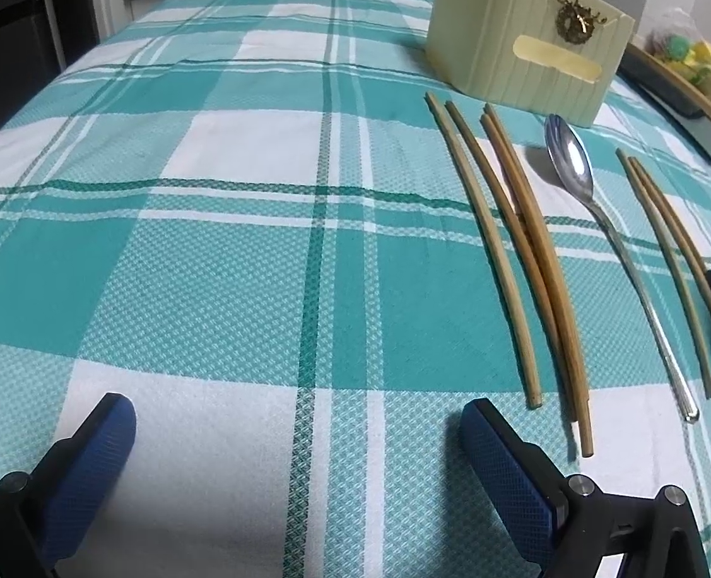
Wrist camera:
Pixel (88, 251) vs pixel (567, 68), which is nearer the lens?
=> Looks like pixel (88, 251).
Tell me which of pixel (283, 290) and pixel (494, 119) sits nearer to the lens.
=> It's pixel (283, 290).
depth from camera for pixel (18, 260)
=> 12.5 cm, roughly.
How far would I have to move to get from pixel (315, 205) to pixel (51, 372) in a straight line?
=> Estimated: 12.8 cm.
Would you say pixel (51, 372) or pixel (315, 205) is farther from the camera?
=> Pixel (315, 205) is farther.
